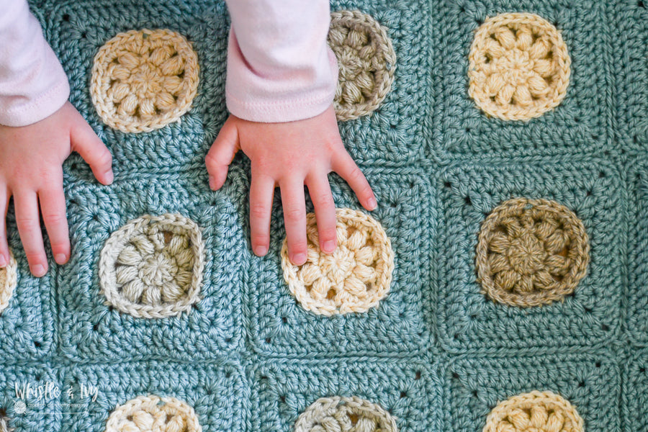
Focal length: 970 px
I'm checking: the granny square at (535, 320) further than 29 centimeters from the camera? Answer yes or no.
Answer: Yes.
Please report the distance between the lens and pixel (560, 122). In cm, please. A rough figure will do. Just the number.
Answer: 71
Where along the depth axis is pixel (359, 90), counting from the camera? In cm, please. A rough figure will do. Just the number.
Answer: 71
From the camera, how far is pixel (371, 153)? In cm, please. A rough figure will do. Just the number.
Answer: 71
